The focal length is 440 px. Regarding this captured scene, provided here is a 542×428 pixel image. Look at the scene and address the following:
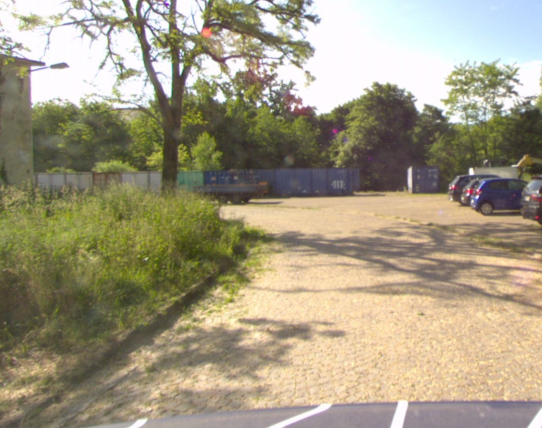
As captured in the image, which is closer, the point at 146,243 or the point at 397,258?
the point at 146,243

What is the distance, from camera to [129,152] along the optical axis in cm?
6345

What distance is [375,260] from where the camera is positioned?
29.6 ft

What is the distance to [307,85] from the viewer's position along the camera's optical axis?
19741 mm

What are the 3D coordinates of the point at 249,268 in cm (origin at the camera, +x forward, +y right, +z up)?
(946, -29, -109)

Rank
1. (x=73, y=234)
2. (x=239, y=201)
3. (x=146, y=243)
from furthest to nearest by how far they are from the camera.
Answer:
(x=239, y=201)
(x=73, y=234)
(x=146, y=243)

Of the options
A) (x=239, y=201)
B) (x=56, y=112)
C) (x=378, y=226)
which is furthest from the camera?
(x=56, y=112)

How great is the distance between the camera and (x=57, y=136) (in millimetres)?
71651

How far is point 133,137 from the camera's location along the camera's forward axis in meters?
66.4

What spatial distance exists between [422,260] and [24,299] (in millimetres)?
6037

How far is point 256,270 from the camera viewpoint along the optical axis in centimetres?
907

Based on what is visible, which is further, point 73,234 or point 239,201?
point 239,201

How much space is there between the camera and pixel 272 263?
9852mm

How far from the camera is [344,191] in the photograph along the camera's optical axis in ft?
131

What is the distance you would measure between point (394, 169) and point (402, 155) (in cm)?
241

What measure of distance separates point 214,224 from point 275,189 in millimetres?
28714

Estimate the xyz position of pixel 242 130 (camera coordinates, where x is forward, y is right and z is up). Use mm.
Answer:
(65325, -3224, 11825)

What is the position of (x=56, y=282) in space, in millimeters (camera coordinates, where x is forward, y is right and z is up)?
(5965, -2248, -744)

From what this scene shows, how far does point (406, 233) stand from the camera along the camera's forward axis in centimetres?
1262

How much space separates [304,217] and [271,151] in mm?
43462

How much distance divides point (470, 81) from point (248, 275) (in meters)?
49.1

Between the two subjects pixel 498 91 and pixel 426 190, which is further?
pixel 498 91

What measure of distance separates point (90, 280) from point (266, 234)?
914 cm
